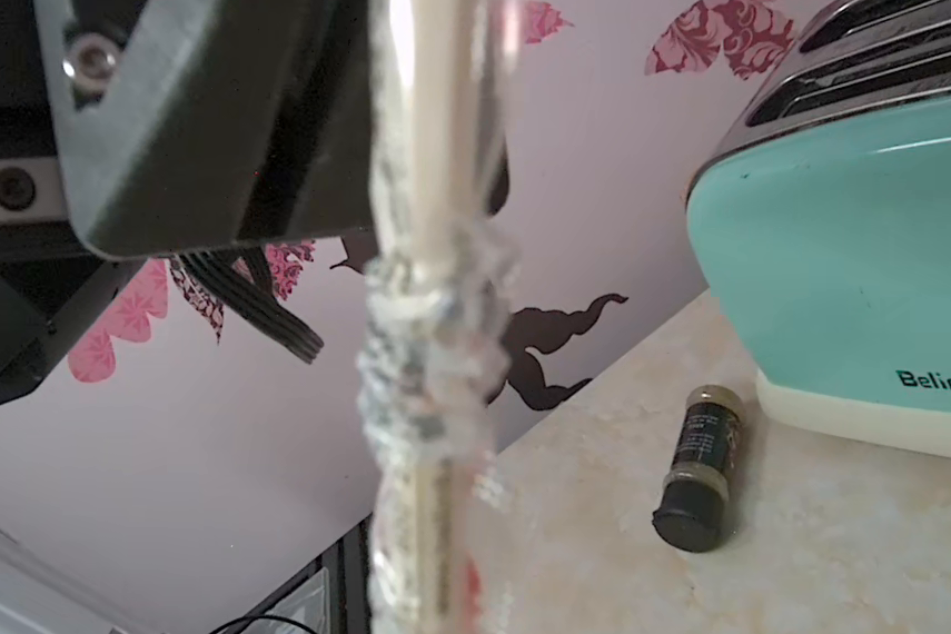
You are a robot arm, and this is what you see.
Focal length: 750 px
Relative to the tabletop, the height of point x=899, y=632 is 0.0 cm.
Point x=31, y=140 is 38.5 cm above the tabletop.
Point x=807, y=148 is 19.3 cm above the tabletop.
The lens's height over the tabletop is 37.1 cm.
